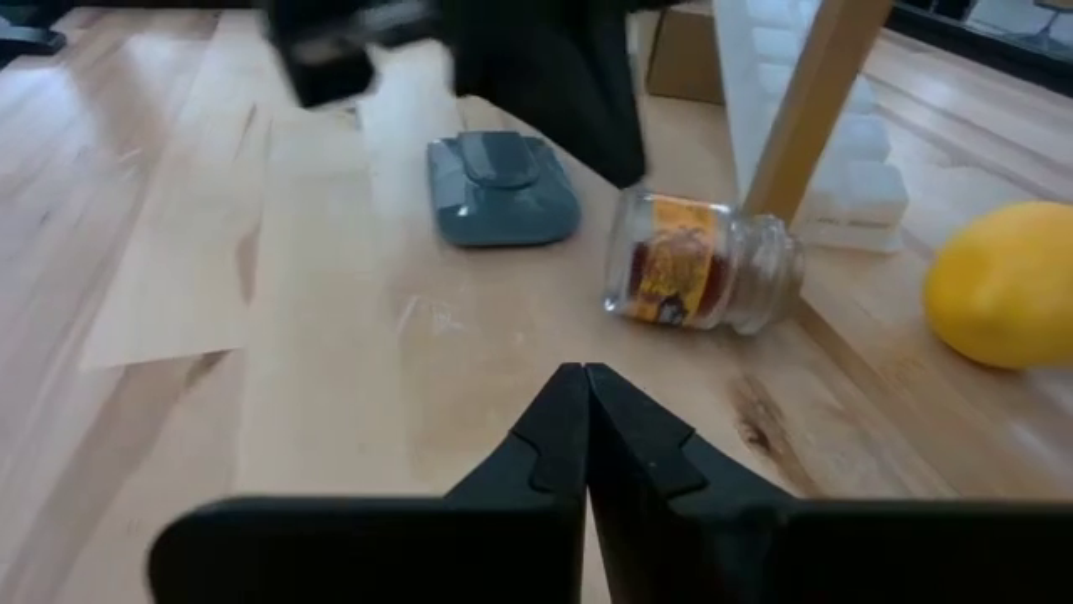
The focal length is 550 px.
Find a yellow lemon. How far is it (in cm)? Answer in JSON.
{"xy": [1006, 286], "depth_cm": 16.0}
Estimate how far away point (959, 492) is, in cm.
14.7
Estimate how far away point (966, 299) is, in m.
0.167
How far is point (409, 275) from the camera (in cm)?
19.7
